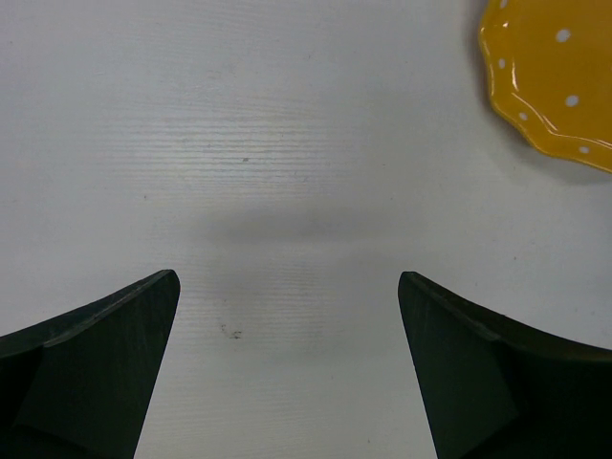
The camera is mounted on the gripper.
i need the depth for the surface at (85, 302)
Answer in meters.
0.262
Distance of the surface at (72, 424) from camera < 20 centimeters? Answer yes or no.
Yes
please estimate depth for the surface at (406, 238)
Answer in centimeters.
28.8
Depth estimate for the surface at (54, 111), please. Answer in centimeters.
24.6
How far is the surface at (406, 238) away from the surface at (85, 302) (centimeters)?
24.0
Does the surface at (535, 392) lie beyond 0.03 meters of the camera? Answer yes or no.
Yes
